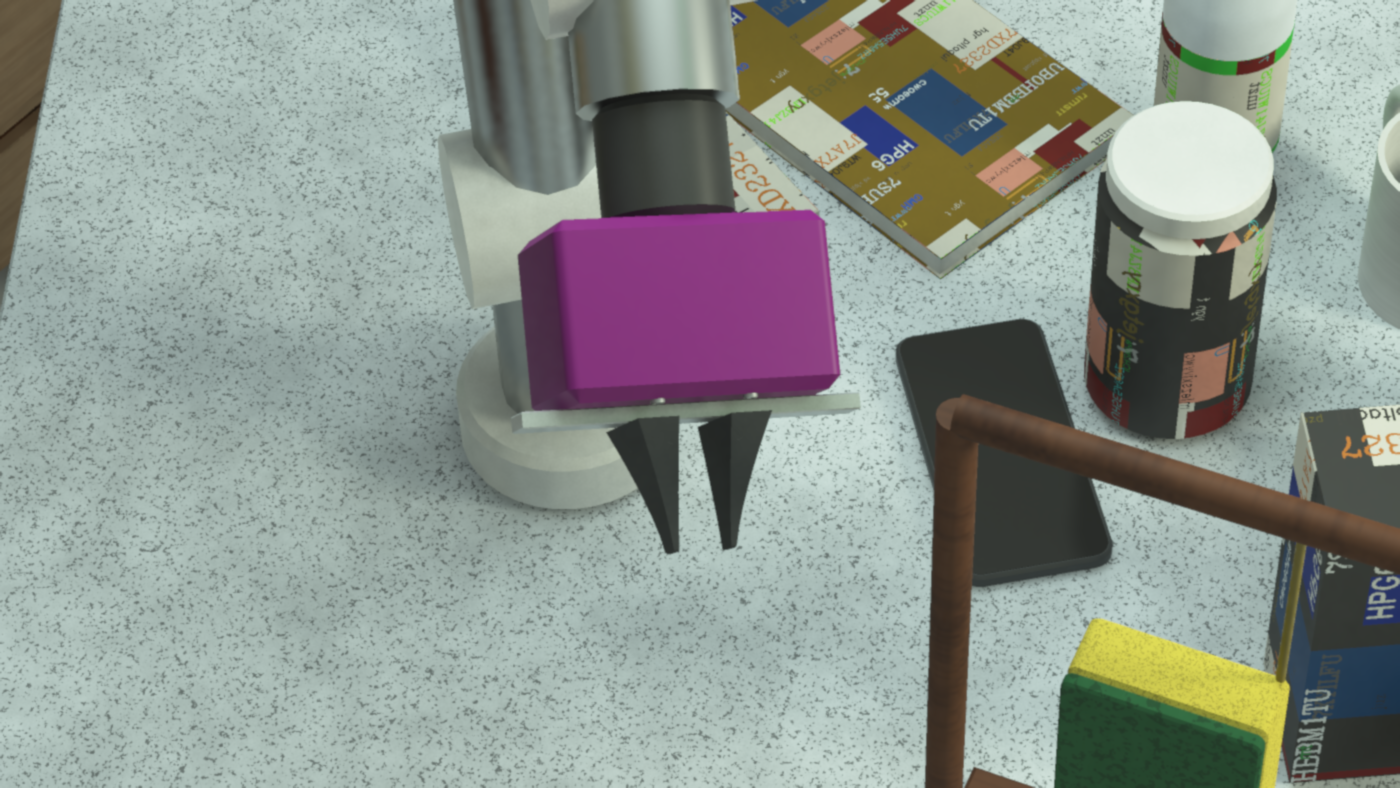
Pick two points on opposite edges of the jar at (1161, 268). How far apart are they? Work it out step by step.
Actual span ≈ 7.5 cm
Edge pixels: (1092, 263), (1266, 277)
Apparent span = √((1266 − 1092)² + (277 − 263)²) = 175 px
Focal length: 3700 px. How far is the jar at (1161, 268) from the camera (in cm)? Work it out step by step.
Depth = focal length × actual span / apparent span = 3700 × 7.5 / 175 = 158.6 cm
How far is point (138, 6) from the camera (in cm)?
187.9
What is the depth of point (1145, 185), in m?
1.576
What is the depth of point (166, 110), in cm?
183.1
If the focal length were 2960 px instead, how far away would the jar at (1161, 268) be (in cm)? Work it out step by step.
Depth = focal length × actual span / apparent span = 2960 × 7.5 / 175 = 126.9 cm
